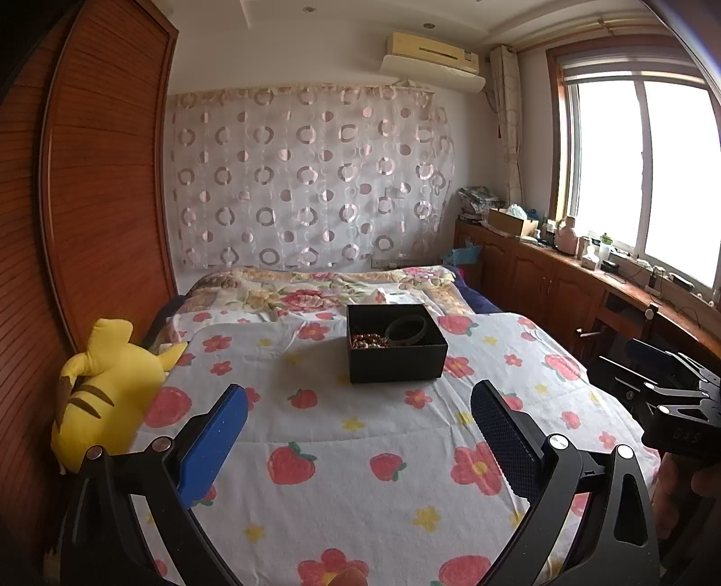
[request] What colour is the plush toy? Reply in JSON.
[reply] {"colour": "yellow"}
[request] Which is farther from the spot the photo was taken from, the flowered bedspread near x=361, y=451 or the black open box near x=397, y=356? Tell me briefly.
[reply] I'd go with the black open box.
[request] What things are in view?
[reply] A bed with patterned covers, an open box, a plush toy, a wardrobe, an air conditioner, a window, curtains and a wooden counter are in view, along with gripper jaws.
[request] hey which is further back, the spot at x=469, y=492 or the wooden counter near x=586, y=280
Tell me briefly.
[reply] The farther one is the wooden counter near x=586, y=280.
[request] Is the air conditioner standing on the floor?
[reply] No, it's mounted high on the wall.
